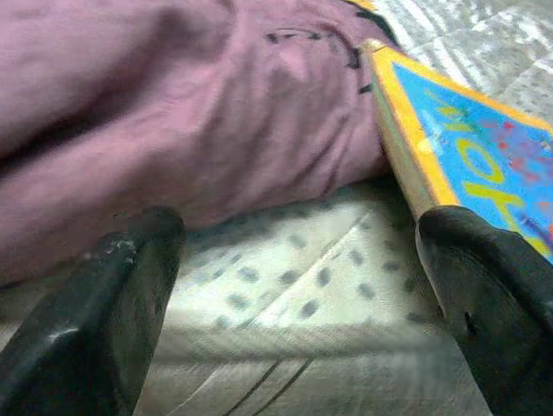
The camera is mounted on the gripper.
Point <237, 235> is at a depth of 0.157 m.
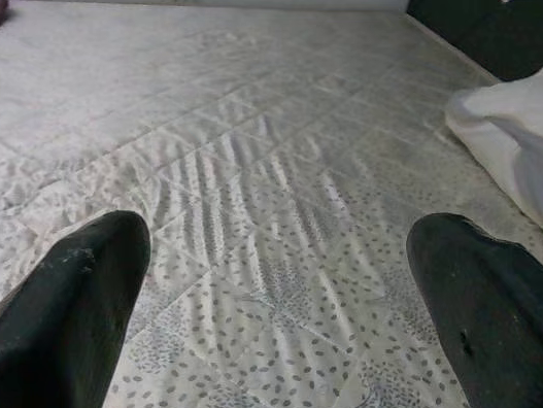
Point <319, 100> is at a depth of 0.892 m.
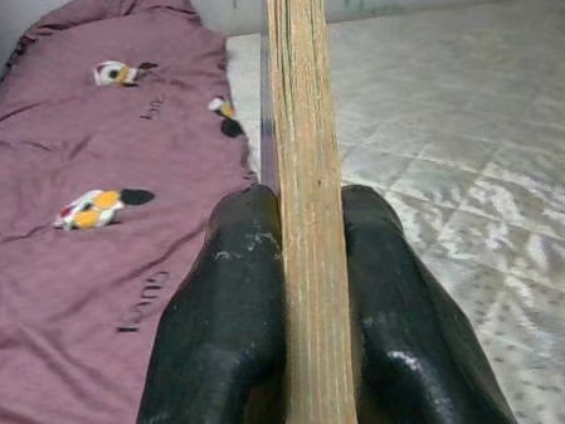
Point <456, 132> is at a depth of 0.841 m.
